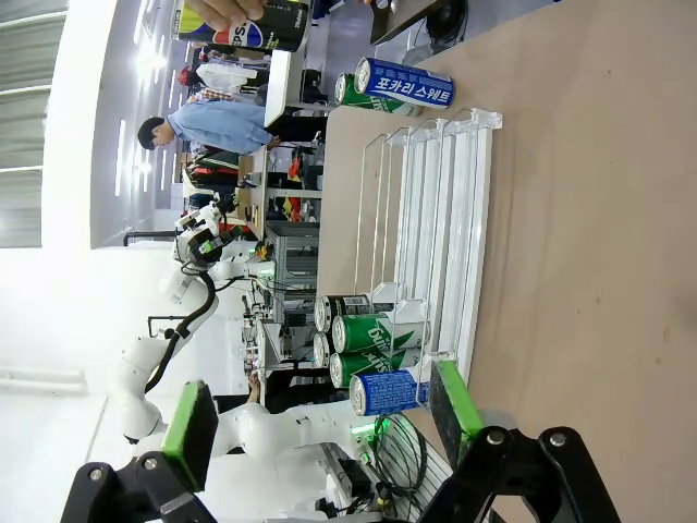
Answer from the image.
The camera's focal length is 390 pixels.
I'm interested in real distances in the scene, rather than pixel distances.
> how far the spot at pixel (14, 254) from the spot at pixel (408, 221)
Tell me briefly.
approx 4.47 metres
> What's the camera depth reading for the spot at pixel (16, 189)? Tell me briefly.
Estimated at 3.12 metres.
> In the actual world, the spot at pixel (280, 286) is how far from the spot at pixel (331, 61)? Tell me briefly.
I get 2.60 metres.
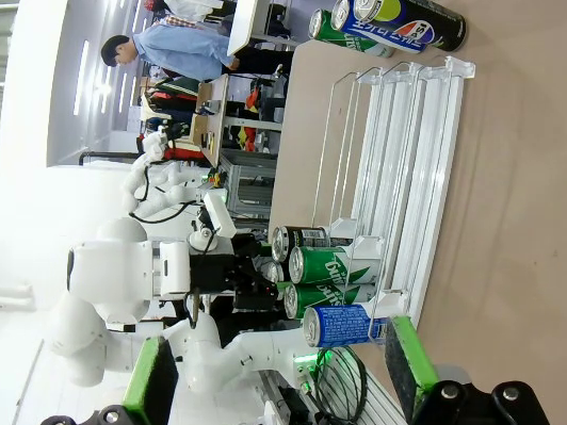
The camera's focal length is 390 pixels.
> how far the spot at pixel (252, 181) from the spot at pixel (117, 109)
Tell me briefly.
approx 4.17 metres
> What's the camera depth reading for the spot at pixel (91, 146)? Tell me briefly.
Estimated at 5.03 metres.
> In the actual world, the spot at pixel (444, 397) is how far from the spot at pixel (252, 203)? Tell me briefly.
I get 2.71 metres.
